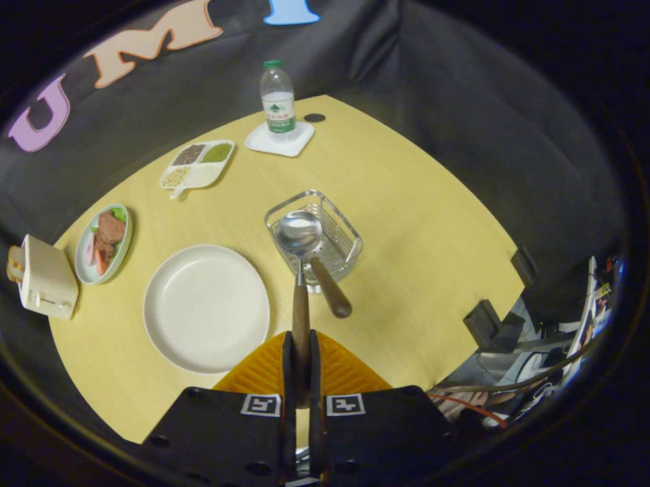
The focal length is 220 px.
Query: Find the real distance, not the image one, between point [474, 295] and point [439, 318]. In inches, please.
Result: 3.3 in
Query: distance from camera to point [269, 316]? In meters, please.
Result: 0.251 m
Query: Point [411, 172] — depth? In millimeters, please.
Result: 424 mm
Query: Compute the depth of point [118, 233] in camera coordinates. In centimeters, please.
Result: 29.5 cm
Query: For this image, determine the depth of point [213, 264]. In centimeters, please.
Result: 29.6 cm
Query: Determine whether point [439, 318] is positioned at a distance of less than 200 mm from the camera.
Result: No
